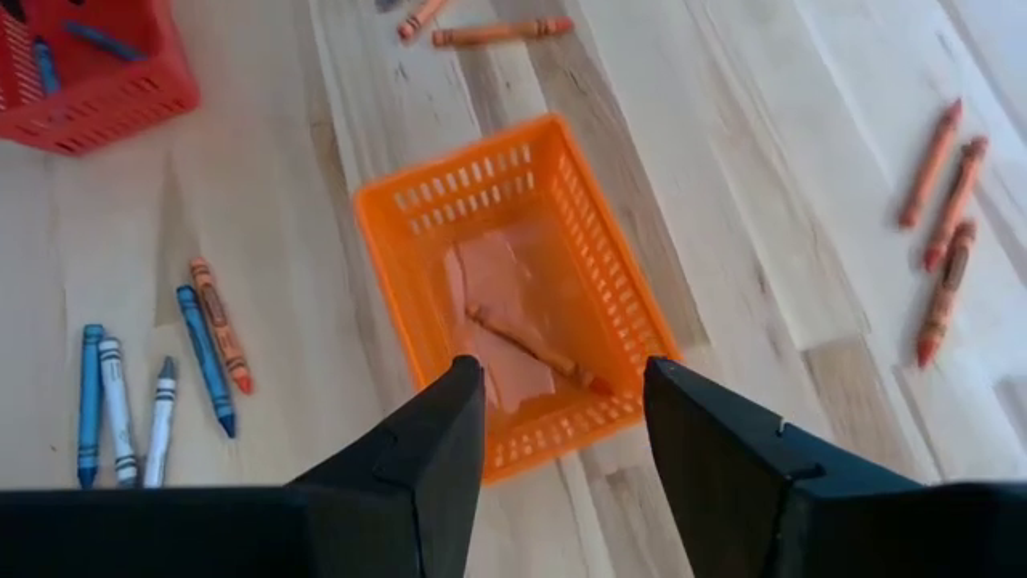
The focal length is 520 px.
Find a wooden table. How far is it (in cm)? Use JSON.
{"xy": [755, 177], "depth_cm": 31.0}
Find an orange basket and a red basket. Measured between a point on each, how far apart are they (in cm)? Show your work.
Orange basket: at (408, 217), depth ≈ 28.0 cm
Red basket: at (111, 98), depth ≈ 29.1 cm
Offset in the image plane ≈ 18.5 cm
Depth offset = 29.1 − 28.0 = 1.1 cm
Straight-line distance = √(offset in the image plane² + depth offset²) = √(18.5² + 1.1²) = 18.5 cm
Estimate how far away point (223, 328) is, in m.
0.294
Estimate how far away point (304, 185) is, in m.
0.318
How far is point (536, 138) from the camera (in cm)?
26.5
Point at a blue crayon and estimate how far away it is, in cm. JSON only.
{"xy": [106, 42], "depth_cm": 34.3}
